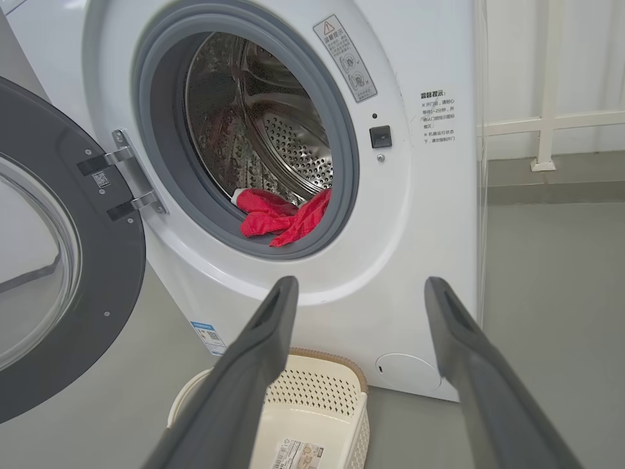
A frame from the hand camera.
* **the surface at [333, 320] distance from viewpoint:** 47.3 centimetres.
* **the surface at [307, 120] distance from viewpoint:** 65.1 centimetres.
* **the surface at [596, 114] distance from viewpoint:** 74.8 centimetres.
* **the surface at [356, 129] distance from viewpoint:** 32.0 centimetres.
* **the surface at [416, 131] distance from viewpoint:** 27.7 centimetres.
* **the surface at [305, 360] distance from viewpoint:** 50.1 centimetres.
